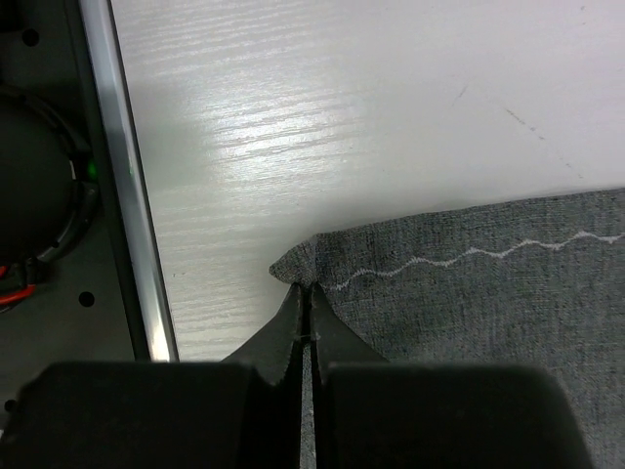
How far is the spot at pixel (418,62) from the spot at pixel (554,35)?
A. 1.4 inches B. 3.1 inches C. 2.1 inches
C
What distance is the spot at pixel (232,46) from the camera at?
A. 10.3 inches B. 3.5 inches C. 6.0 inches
C
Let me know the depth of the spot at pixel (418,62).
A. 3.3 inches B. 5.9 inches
B
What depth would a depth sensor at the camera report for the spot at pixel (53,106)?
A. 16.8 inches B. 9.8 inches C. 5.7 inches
C
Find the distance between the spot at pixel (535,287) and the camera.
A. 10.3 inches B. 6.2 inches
B
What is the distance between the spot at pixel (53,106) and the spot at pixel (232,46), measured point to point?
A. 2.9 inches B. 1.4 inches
A
